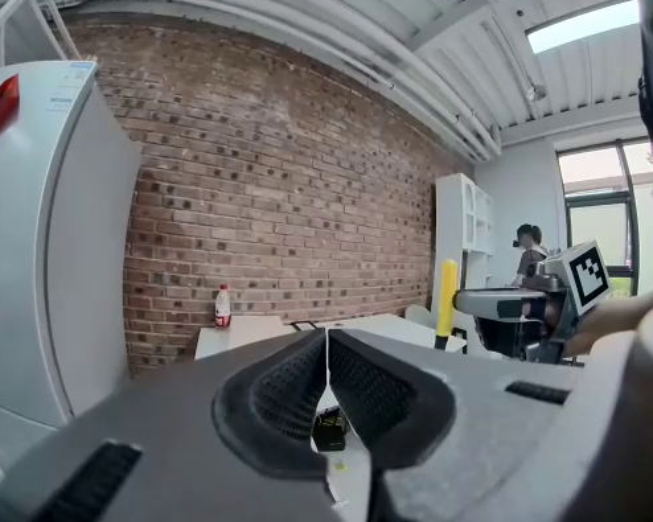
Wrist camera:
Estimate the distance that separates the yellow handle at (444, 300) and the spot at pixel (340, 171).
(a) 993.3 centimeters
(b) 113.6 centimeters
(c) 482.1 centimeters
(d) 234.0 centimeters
b

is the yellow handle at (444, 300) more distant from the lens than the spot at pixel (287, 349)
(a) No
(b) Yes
b

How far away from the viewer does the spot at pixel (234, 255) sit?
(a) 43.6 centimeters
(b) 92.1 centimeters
b

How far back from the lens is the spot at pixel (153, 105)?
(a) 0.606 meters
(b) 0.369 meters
a

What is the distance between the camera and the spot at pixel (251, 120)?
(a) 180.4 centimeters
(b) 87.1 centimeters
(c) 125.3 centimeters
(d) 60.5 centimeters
b

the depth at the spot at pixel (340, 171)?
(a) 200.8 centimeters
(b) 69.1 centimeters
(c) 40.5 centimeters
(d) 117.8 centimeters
d

